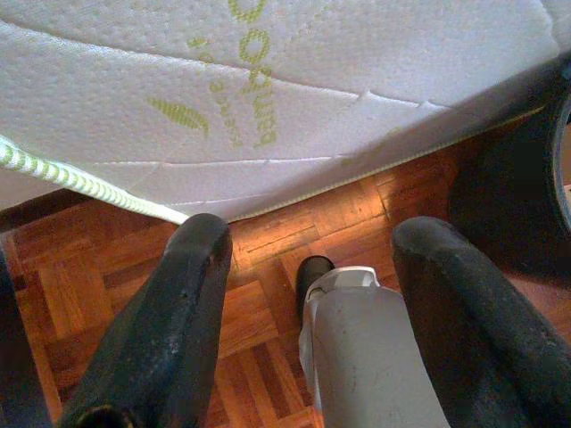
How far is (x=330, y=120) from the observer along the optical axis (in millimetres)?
286

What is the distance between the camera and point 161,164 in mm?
243

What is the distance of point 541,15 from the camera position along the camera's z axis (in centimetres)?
25.2

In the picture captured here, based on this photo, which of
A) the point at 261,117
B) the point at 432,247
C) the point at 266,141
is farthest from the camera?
the point at 266,141

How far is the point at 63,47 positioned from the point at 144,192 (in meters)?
0.179

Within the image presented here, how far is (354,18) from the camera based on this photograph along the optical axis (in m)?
0.159

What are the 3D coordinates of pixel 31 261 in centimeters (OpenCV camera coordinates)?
(-45.2, 8.7, 63.6)

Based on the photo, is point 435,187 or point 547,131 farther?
point 435,187

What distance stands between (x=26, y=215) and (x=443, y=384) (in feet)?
2.371

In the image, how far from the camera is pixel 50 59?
0.123 m

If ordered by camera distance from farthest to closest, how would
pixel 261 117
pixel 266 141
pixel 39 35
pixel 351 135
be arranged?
pixel 351 135 → pixel 266 141 → pixel 261 117 → pixel 39 35

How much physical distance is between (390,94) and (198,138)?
0.502 feet

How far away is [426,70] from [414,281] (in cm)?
22.2

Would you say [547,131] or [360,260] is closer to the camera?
[547,131]

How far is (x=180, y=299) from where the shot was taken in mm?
64

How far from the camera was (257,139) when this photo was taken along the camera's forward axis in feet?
0.860

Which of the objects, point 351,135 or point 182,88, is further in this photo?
point 351,135

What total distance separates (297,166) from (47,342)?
0.559 m

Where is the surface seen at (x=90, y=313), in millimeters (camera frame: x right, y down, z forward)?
(-342, 175, 626)

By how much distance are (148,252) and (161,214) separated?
0.961 feet

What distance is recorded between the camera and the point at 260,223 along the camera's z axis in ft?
2.095

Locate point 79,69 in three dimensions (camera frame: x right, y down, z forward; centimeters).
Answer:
(-7.5, -5.2, 13.1)

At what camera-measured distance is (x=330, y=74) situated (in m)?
0.203
